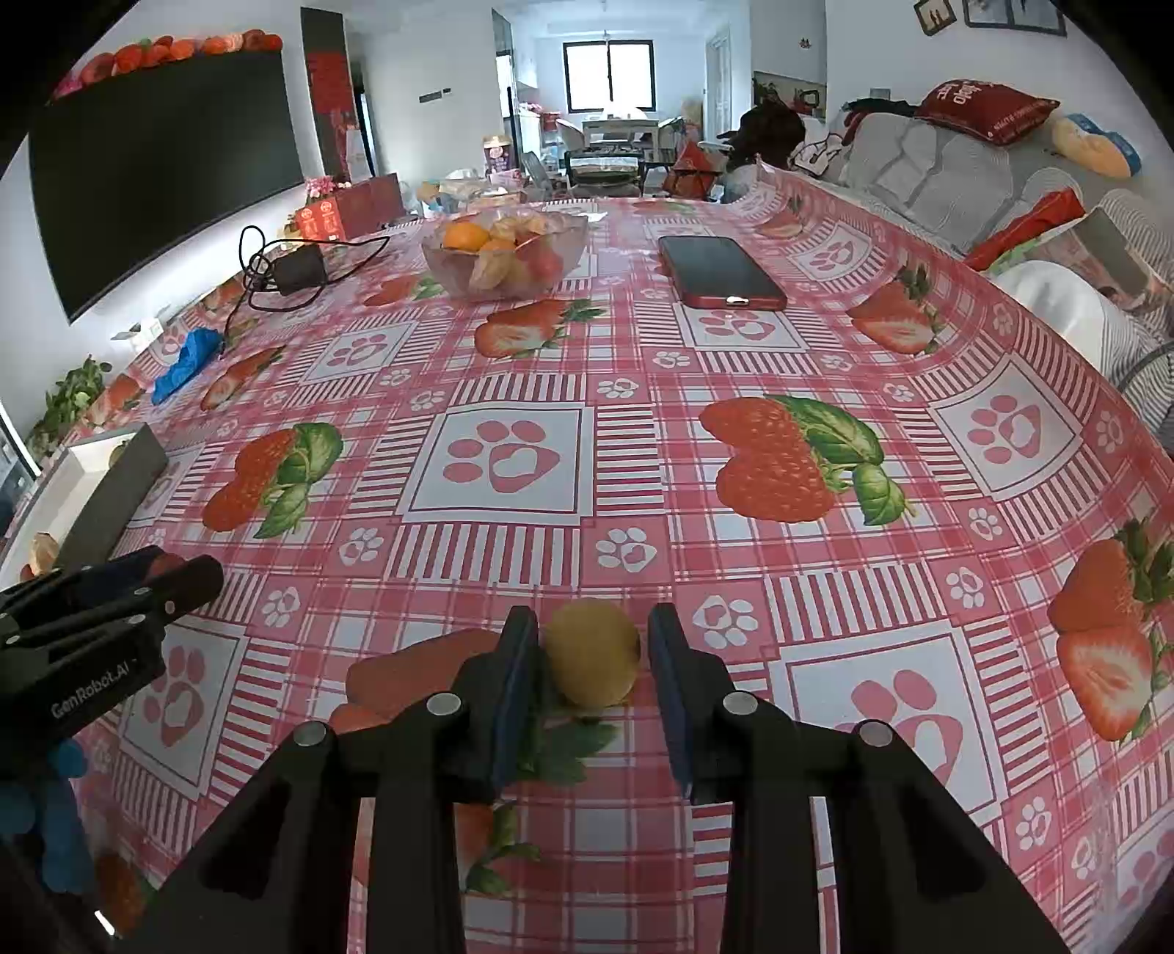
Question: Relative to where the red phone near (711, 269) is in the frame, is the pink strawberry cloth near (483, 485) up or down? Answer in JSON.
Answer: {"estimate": "down"}

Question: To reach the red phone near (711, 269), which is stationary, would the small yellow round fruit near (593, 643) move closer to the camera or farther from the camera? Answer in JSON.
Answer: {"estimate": "farther"}

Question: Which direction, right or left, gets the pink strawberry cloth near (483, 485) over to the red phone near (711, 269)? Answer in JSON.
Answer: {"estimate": "right"}

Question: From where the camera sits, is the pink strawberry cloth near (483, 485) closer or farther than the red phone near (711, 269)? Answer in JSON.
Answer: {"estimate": "closer"}

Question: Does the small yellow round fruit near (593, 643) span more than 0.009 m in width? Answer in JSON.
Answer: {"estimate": true}

